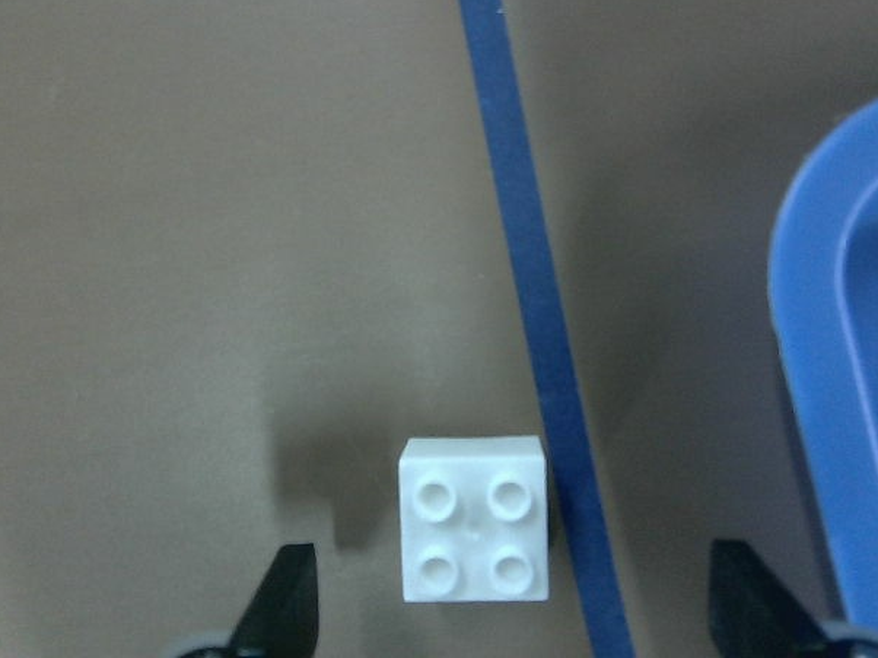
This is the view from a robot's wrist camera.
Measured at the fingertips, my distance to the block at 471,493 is 0.9 in.
